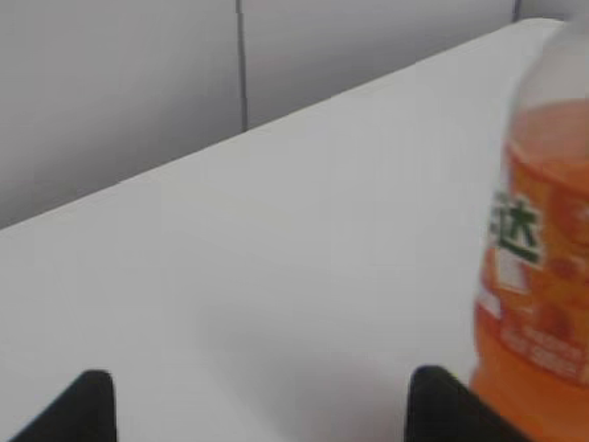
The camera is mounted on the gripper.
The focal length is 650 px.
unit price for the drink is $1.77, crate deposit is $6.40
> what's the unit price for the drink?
The drink's unit price is $1.77.
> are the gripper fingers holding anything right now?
no, nothing between them
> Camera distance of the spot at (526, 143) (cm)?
16
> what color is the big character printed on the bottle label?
dark green with a pale outline
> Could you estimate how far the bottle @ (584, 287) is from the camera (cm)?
15
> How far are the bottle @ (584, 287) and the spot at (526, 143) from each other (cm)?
4
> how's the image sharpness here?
soft and a bit blurry
